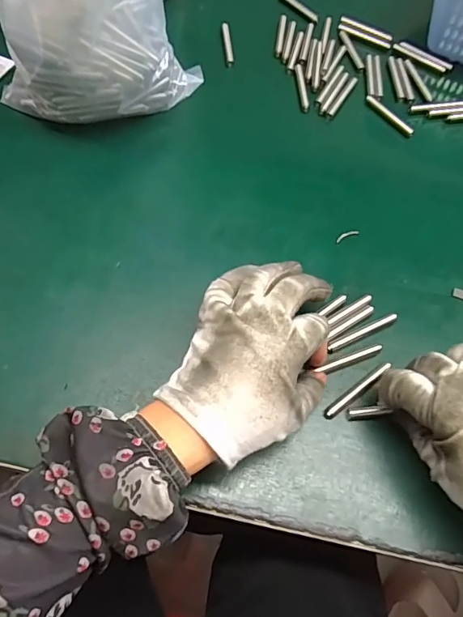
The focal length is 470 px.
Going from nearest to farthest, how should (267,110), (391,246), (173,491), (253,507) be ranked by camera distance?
(173,491) < (253,507) < (391,246) < (267,110)

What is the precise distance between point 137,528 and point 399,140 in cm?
39.3

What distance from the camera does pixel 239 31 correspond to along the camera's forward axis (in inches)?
19.41

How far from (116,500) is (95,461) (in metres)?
0.021

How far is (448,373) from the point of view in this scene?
266 millimetres

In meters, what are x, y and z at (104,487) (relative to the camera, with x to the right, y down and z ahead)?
(-0.063, 0.088, 0.231)

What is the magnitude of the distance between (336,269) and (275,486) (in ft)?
0.559

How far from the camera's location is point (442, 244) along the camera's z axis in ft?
1.240

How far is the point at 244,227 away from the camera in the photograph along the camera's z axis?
39.0cm

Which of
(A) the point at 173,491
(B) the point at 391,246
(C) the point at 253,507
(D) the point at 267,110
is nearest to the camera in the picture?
(A) the point at 173,491

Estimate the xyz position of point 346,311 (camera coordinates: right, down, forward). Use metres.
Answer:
(0.085, 0.002, 0.347)

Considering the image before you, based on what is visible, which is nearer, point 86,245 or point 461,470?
point 461,470

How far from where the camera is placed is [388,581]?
2.918 ft

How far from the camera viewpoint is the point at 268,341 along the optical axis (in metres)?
0.270

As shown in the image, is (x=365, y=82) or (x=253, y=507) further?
(x=365, y=82)

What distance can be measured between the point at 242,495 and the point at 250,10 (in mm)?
494

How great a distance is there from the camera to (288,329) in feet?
0.911

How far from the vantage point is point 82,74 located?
36.5 cm

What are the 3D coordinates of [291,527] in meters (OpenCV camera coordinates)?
(0.037, 0.133, 0.285)

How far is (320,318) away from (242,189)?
167 mm

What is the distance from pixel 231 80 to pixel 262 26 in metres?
0.086

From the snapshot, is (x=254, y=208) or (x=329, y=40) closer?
(x=254, y=208)

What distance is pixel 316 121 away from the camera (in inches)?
17.38
